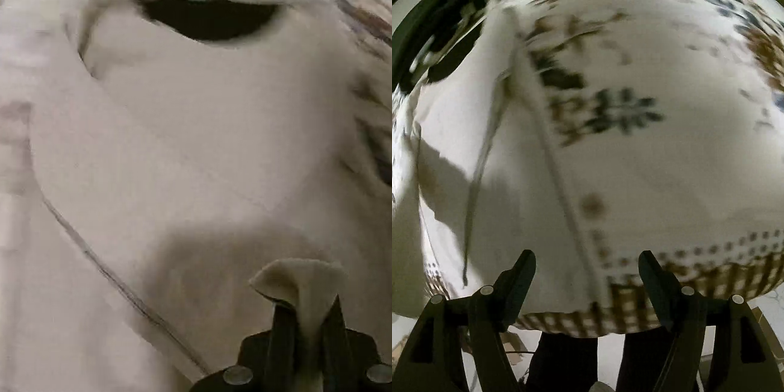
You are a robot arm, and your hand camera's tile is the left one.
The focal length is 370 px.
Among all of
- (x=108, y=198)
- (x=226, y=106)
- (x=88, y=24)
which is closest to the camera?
(x=108, y=198)

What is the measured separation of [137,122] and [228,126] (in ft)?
0.261

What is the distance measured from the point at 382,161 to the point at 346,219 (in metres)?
0.075

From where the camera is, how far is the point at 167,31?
0.365m

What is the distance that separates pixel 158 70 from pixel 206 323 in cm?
23.1

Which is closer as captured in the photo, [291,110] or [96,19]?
[291,110]

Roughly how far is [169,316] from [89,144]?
15.4 centimetres

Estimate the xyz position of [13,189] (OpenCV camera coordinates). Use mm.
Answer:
(-155, -6, 284)

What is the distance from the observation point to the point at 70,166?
0.294 m

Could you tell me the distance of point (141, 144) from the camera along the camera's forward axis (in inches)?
11.96

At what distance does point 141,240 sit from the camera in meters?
0.269

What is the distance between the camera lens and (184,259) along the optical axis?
263mm

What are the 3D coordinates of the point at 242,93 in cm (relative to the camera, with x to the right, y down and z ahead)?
(4.0, -9.6, 33.3)

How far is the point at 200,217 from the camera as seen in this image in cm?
27.7

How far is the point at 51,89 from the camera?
32.8cm

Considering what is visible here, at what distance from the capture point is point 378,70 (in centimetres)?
36.0

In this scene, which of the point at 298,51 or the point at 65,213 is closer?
the point at 65,213

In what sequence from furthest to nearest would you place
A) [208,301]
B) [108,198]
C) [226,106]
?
[226,106]
[108,198]
[208,301]

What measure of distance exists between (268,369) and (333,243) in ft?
0.684

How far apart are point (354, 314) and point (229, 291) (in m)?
0.095

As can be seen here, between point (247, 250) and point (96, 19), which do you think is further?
point (96, 19)

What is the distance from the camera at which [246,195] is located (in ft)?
0.943

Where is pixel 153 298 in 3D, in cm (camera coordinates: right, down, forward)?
(-3.2, 7.0, 25.1)
